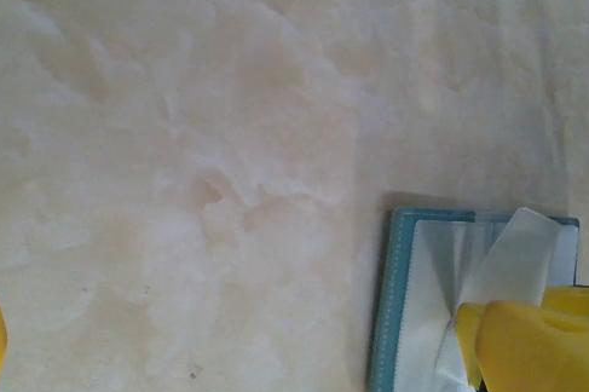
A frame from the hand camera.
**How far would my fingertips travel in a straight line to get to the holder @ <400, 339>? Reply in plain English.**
The Euclidean distance from the gripper fingertips to the holder @ <400, 339> is 6.0 in.

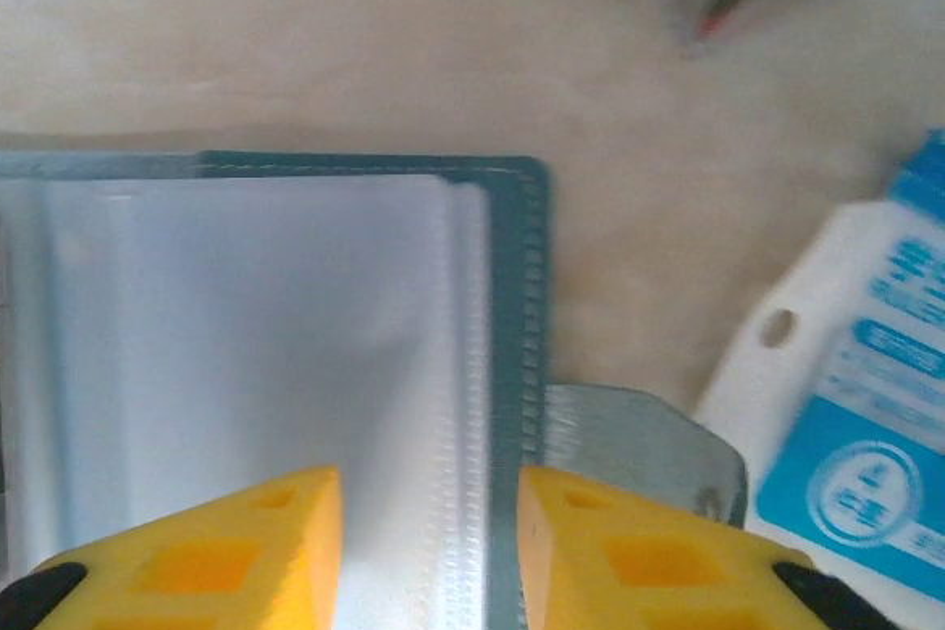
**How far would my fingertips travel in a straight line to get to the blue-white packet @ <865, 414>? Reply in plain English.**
The Euclidean distance from the gripper fingertips to the blue-white packet @ <865, 414> is 3.4 in.

